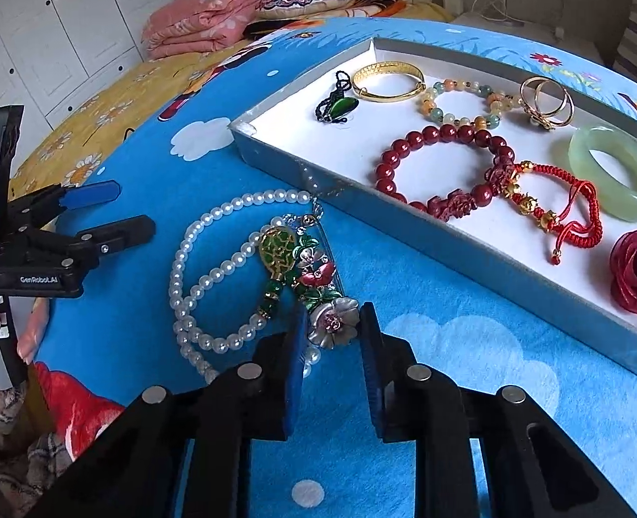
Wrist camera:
Going straight from the surface at (147, 282) to the surface at (299, 123) covers 6.1in.
The distance between the camera and the shallow grey tray @ (429, 226) comes out to 4.6in.
In this image, the depth of the surface at (440, 83) is roughly 7.8in.
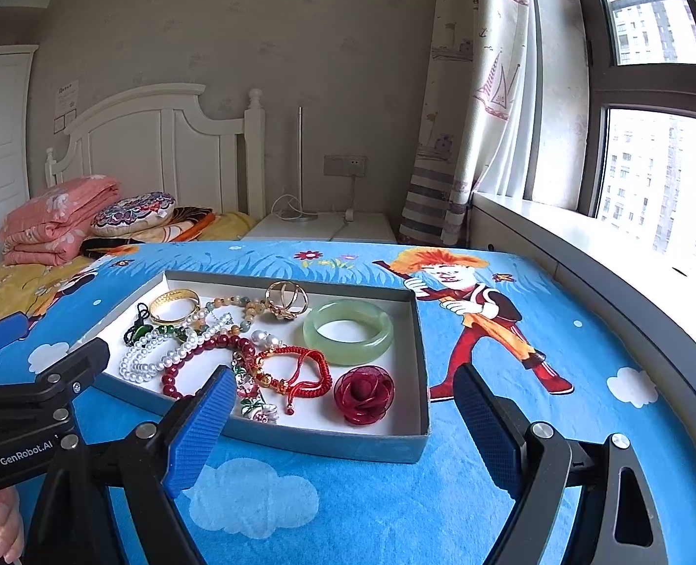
Going straight from the blue bedspread @ (368, 514) to the surface at (252, 532) covers 2.5in.
The distance between the camera and the jewelry tray @ (334, 438) comes out to 5.9in.
In this image, the depth of the surface at (99, 381) is roughly 6.8in.
